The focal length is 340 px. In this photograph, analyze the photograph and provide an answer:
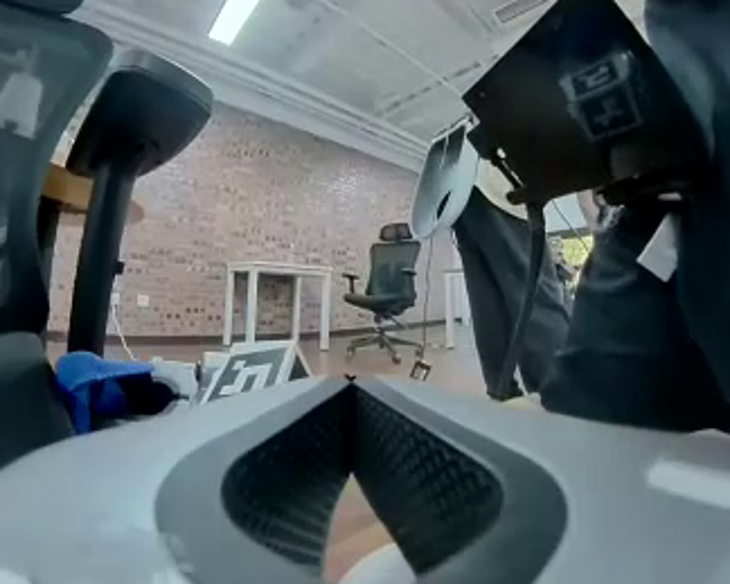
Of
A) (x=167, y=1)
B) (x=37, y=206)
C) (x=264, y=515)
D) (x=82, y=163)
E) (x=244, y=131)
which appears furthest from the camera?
(x=244, y=131)

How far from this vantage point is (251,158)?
2902mm

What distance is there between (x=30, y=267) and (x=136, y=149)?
0.243m

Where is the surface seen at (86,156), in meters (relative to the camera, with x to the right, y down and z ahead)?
(-0.259, -0.111, 0.241)

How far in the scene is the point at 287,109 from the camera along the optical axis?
3.039 meters

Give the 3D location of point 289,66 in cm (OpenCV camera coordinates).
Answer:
(-71.9, -213.1, 272.5)

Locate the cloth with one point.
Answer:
[109,391]

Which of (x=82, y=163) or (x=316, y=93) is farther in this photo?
(x=316, y=93)

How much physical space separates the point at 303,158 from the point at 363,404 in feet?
11.595

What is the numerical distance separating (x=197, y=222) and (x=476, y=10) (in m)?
2.900

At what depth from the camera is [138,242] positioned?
7.705 feet

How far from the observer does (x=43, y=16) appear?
0.902 feet

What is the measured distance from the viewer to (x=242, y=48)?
8.013ft

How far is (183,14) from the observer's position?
78.64 inches

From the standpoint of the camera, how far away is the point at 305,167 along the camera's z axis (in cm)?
332.9

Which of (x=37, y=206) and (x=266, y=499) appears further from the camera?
(x=37, y=206)

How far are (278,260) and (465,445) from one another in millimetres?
3320

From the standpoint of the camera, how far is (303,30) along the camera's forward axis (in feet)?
7.454
